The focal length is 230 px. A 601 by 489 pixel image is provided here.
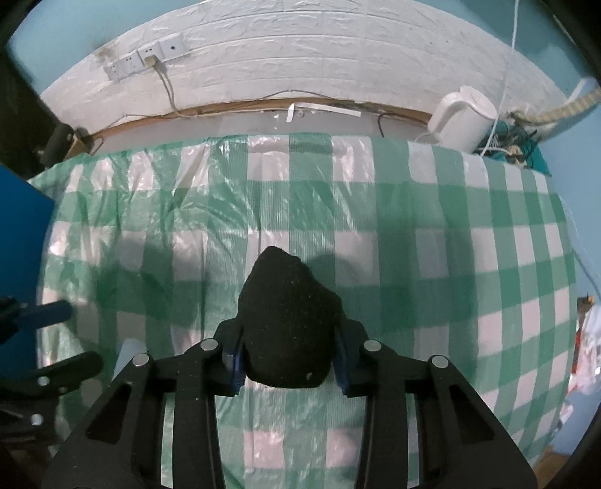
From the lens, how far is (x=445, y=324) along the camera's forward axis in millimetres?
132

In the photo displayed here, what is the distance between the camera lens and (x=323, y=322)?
0.09 metres

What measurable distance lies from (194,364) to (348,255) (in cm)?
11.3

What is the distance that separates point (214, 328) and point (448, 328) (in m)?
0.16

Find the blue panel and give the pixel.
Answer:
(23,233)

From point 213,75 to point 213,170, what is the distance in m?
0.63

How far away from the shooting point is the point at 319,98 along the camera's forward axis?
2.073 feet

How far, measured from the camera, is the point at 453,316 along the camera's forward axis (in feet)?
0.43

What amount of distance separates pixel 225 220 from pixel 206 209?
0.02 meters

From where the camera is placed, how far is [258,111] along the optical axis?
2.213 ft

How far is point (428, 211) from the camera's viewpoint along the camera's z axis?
0.15 m

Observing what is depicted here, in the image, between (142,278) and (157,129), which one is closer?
(142,278)

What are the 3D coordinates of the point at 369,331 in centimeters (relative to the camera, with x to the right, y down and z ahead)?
(5.1, 5.7, 13.7)

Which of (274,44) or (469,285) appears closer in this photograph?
(469,285)

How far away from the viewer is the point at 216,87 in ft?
1.97

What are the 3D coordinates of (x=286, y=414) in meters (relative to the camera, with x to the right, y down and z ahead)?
(-0.003, 0.113, 0.123)

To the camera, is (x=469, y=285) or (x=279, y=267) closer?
(x=279, y=267)

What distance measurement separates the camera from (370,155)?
15.0cm
